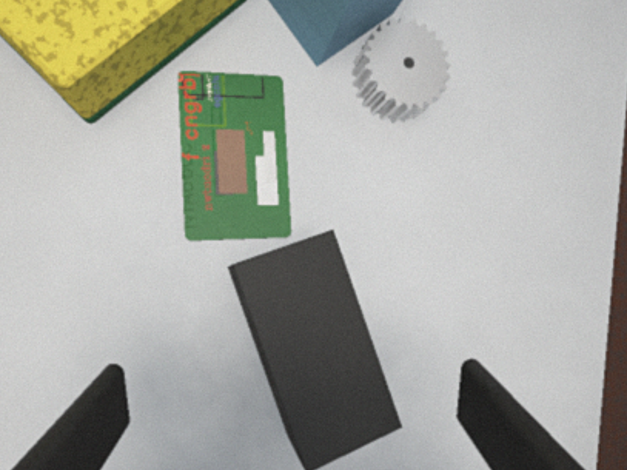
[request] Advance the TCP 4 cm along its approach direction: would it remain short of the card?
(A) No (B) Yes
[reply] B
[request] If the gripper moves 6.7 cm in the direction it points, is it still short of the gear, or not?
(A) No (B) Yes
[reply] B
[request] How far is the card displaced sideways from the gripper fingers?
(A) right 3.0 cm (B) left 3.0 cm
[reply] B
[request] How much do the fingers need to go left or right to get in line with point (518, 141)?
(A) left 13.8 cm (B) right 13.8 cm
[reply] B
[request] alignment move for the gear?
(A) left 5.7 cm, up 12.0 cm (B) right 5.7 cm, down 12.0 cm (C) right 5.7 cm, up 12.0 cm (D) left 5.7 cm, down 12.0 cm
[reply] C
